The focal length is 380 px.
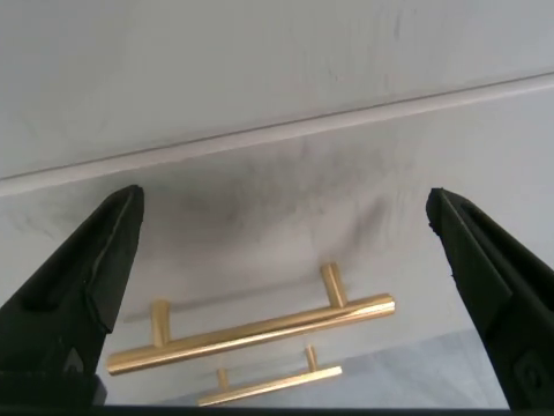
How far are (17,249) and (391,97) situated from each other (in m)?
0.163

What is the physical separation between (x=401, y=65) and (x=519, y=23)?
1.79 inches

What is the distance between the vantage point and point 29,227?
0.143 m

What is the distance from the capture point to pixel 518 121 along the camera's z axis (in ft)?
0.557

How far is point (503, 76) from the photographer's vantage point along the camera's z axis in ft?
0.503

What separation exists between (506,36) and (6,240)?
20.8cm

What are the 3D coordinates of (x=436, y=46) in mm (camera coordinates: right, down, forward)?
(57, -58, 137)

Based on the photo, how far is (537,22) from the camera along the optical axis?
0.459 feet

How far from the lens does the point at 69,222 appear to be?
14.5 centimetres

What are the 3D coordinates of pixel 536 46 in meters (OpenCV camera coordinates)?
(0.099, -0.062, 0.148)

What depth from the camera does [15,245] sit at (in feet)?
0.487

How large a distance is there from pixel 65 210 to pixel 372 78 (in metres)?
0.125

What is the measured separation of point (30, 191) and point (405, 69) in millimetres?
144

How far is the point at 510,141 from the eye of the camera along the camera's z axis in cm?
17.7

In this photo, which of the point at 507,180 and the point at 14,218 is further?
the point at 507,180

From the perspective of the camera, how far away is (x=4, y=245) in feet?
0.483

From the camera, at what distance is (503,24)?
0.138m

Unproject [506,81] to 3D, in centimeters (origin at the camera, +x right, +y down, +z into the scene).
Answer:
(9.3, -5.1, 15.6)

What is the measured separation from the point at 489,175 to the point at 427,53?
0.269ft
